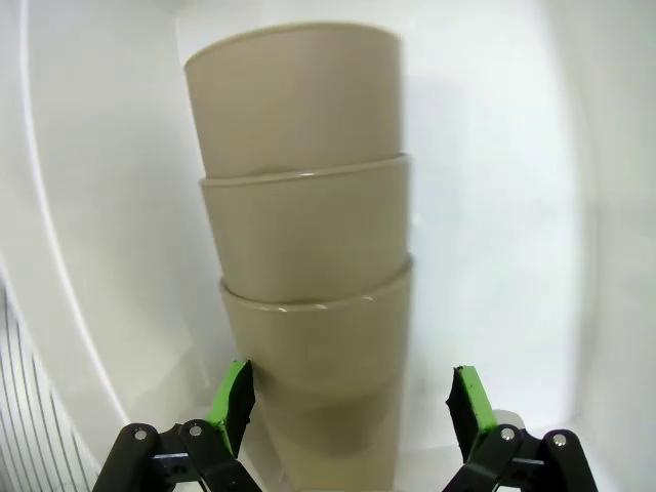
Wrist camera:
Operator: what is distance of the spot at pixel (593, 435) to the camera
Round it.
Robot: 0.24 m
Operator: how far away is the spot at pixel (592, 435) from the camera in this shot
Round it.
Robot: 0.24 m
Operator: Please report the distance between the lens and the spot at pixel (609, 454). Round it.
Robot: 0.23 m
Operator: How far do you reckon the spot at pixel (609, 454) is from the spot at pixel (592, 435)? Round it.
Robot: 0.03 m
